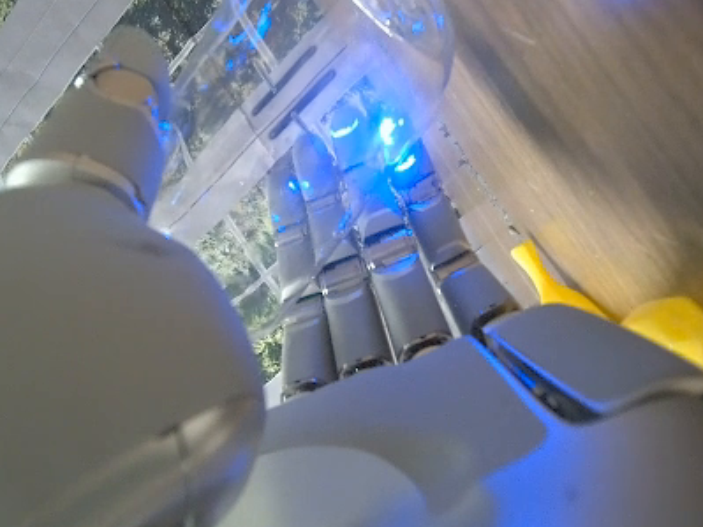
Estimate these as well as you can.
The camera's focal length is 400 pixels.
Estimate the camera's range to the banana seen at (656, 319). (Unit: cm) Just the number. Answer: 10.5
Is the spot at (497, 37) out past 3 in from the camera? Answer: Yes
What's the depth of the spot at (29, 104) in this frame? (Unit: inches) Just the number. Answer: 26.2
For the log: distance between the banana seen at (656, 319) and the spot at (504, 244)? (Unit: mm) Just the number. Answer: 267
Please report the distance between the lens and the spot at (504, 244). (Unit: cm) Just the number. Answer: 36.4
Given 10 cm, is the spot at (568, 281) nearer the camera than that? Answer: No
